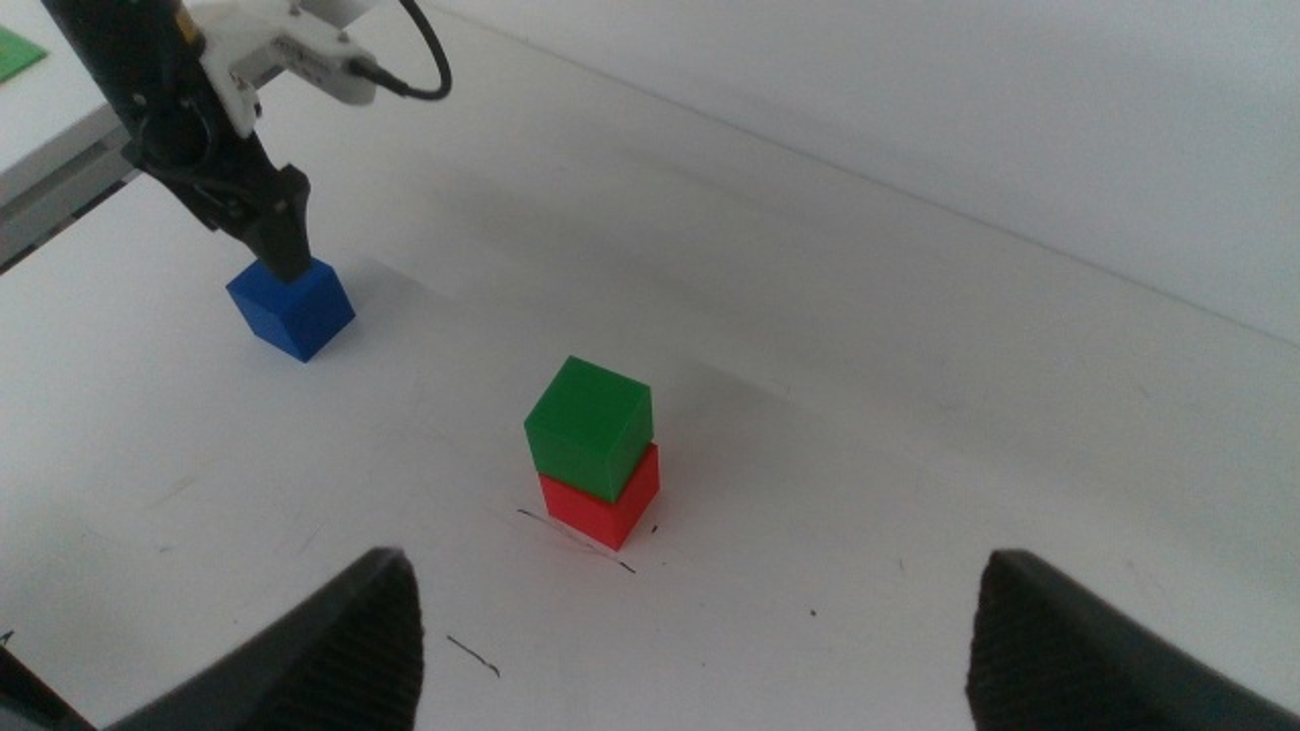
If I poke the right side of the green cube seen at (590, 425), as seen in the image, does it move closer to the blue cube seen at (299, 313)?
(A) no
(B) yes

B

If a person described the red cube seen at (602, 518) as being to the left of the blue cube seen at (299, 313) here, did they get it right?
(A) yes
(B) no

B

